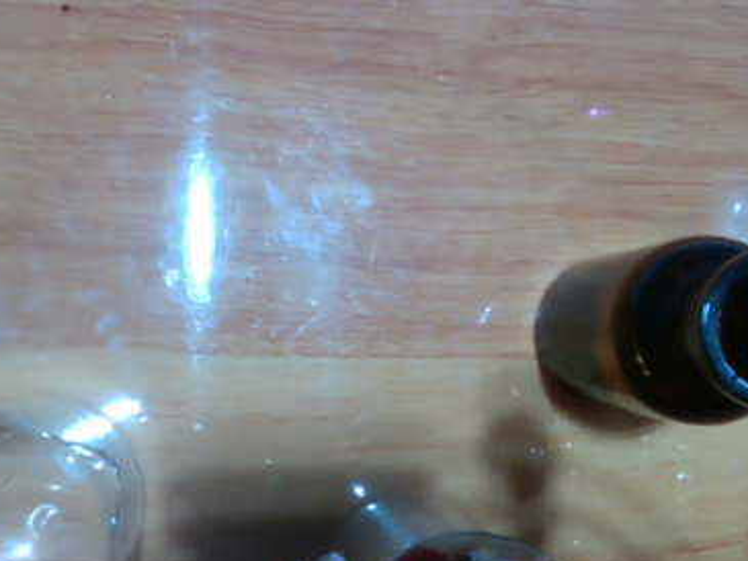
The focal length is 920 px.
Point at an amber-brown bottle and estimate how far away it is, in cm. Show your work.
Position in the image: (695, 326)
Edge pixels: (682, 421), (708, 237)
Apparent span = sqrt((708 - 682)^2 + (421 - 237)^2) = 186 px
Real span: about 5.3 cm
Depth = focal length * real span / apparent span = 920 * 5.3 / 186 = 26.2 cm
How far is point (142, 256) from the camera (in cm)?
33.4
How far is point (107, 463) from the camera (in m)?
0.335
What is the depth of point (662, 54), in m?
0.338
